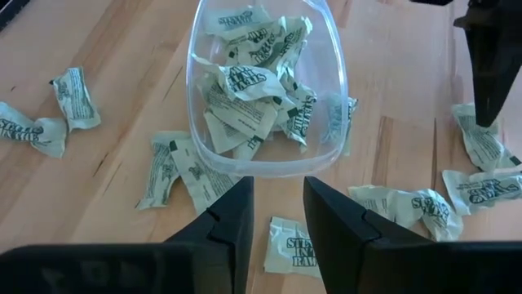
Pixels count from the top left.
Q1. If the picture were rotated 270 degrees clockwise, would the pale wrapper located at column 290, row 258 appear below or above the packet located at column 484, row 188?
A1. Below

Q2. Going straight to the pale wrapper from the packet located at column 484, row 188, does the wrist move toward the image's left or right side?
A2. Left

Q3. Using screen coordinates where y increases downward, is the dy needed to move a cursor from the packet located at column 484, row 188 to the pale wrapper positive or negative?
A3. Positive

